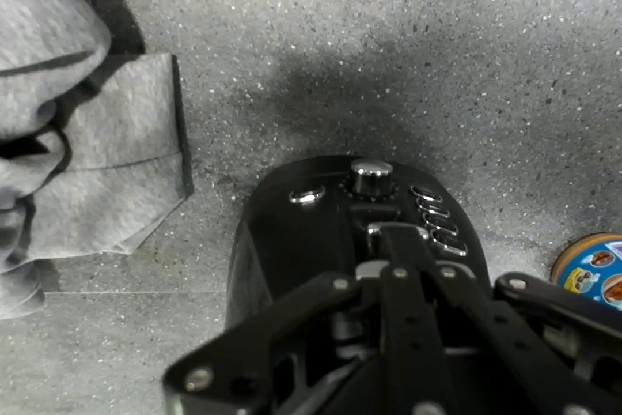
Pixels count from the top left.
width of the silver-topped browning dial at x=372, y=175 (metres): 0.02
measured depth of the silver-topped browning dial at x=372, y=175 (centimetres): 23
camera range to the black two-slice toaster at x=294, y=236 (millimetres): 212
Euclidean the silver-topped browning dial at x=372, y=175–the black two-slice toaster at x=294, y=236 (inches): 2
